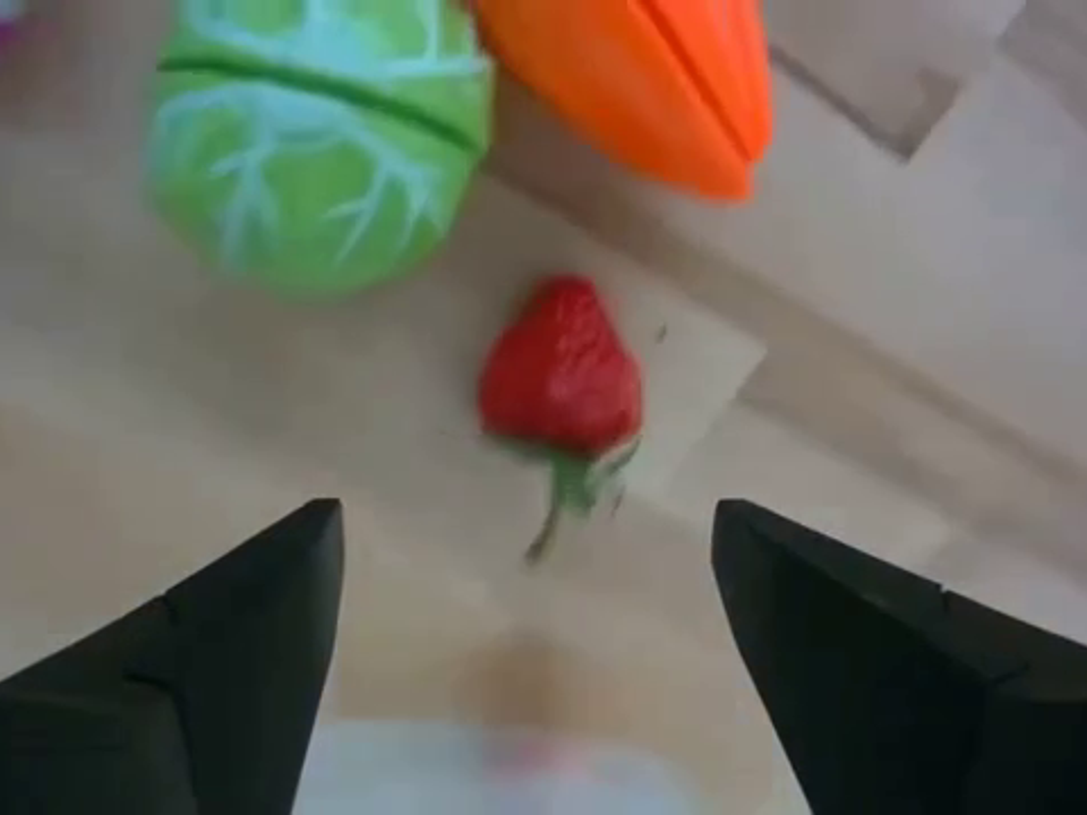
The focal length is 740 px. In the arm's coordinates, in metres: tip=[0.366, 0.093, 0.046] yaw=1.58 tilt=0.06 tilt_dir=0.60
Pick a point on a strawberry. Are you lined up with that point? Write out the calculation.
Strawberry: at (560, 376)
Where the gripper would land: (527, 422)
Offset right in the image ≈ 0.006 m
Offset up in the image ≈ 0.010 m
Image right, in the arm's axes = (cos(yaw), sin(yaw)) = (cos(1.58), sin(1.58)) = (-0.009, 1.000)
Image up, in the arm's axes = (-sin(yaw), cos(yaw)) = (-1.000, -0.009)
Move = offset right * image right + offset up * image up = 0.006 * (-0.009, 1.000) + 0.010 * (-1.000, -0.009) = (-0.010, 0.006) m
Goal = tip + move = (0.366, 0.093) + (-0.010, 0.006) = (0.356, 0.099) m
Length of the move = sqrt((-0.010)^2 + 0.006^2) = 0.012 m
Lined up (within 0.02 m)? 0.012 < 0.02, so yes
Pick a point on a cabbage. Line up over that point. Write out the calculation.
Cabbage: at (320, 132)
Where the gripper would land: (527, 422)
Offset right in the image ≈ -0.030 m
Offset up in the image ≈ 0.056 m
Image right, in the arm's axes = (cos(yaw), sin(yaw)) = (cos(1.58), sin(1.58)) = (-0.009, 1.000)
Image up, in the arm's axes = (-sin(yaw), cos(yaw)) = (-1.000, -0.009)
Move = offset right * image right + offset up * image up = -0.030 * (-0.009, 1.000) + 0.056 * (-1.000, -0.009) = (-0.056, -0.031) m
Goal = tip + move = (0.366, 0.093) + (-0.056, -0.031) = (0.310, 0.062) m
Length of the move = sqrt((-0.056)^2 + (-0.031)^2) = 0.064 m
Lined up before the move (within 0.02 m)? 0.064 >= 0.02, so no
